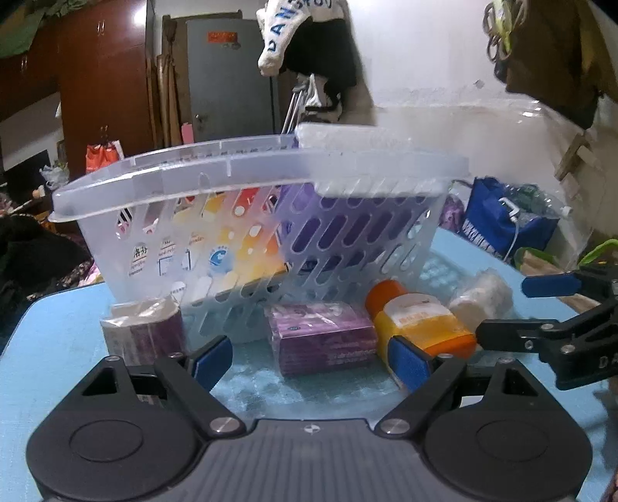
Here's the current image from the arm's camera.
Question: Check whether the distance from the camera to the purple box seen at <322, 336> exceeds 10 cm. Return a boolean.
Answer: True

Question: Find an orange bottle. Give the pixel, then the depth in centimetres.
Answer: <417, 320>, 15.9 cm

